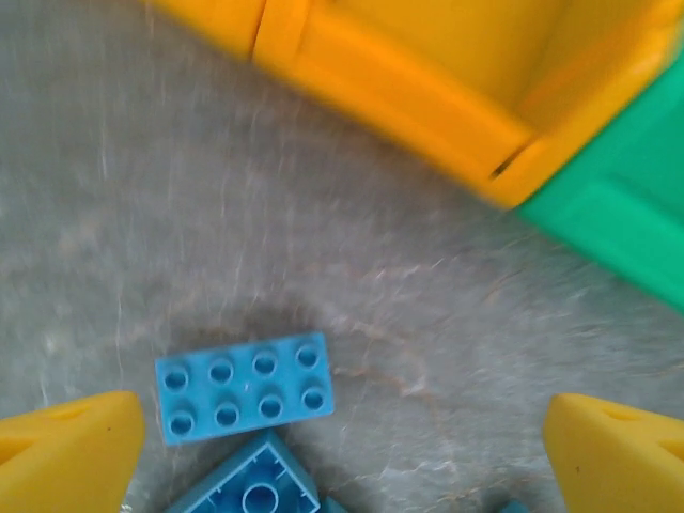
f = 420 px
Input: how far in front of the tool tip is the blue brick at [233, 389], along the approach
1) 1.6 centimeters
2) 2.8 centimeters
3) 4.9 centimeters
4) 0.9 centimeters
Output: 3
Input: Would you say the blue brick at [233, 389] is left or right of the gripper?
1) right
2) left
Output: 2
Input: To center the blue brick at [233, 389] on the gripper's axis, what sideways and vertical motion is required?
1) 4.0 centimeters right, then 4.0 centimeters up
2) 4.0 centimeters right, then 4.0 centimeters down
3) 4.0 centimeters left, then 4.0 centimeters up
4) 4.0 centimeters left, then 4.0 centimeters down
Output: 4
